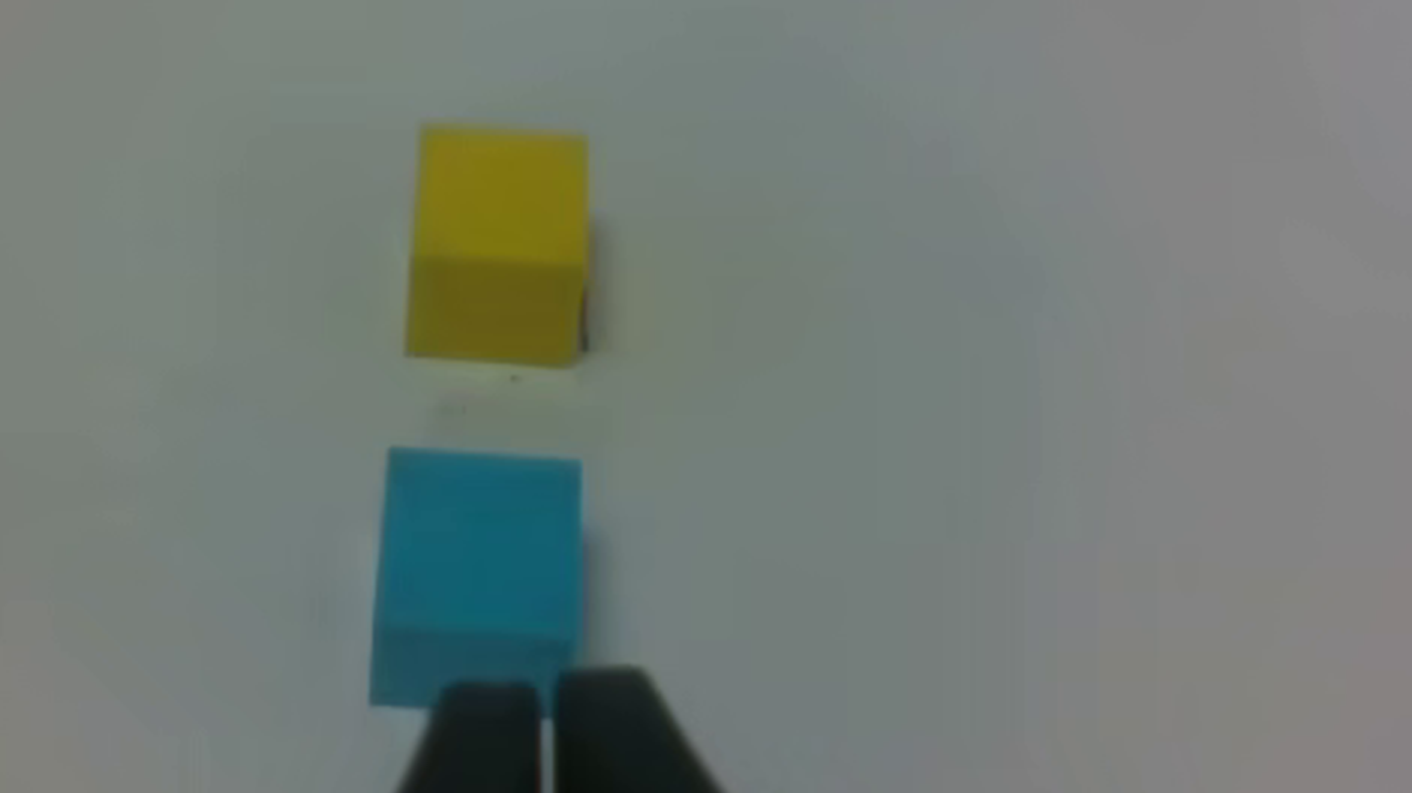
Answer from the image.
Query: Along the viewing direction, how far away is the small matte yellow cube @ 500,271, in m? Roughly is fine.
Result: about 0.41 meters
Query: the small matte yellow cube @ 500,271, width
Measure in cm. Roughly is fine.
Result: about 4 centimeters
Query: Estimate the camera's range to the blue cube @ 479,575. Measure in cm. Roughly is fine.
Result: about 36 centimeters
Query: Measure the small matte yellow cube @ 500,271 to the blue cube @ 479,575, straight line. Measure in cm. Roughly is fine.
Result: about 8 centimeters
